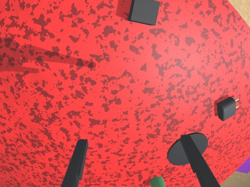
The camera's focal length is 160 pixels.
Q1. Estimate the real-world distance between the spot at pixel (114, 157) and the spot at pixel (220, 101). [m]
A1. 0.247 meters

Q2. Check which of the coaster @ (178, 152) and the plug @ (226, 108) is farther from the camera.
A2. The coaster

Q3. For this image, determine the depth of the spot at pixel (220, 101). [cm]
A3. 27.5 centimeters

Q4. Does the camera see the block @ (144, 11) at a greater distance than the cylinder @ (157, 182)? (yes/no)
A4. No

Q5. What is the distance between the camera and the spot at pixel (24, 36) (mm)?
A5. 190 millimeters

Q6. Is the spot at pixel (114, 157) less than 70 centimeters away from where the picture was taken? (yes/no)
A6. Yes

